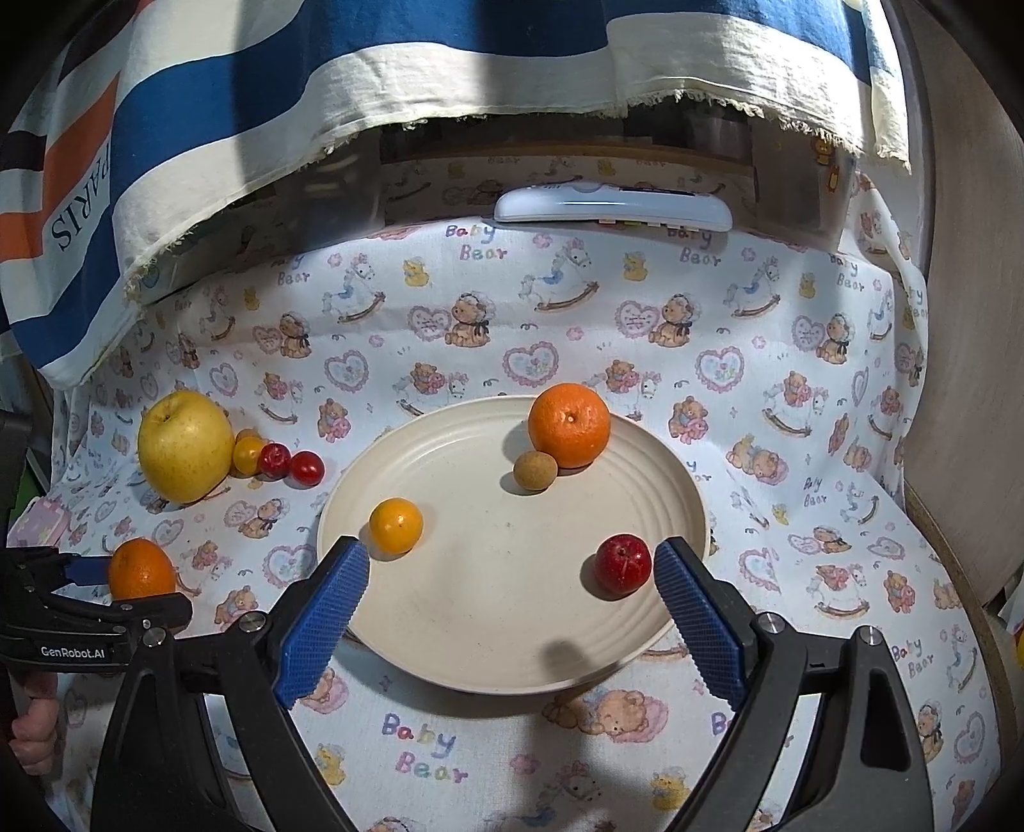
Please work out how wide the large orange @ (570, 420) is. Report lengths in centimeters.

4.9 cm

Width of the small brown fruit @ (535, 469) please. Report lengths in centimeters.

2.4 cm

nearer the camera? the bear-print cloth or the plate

The plate

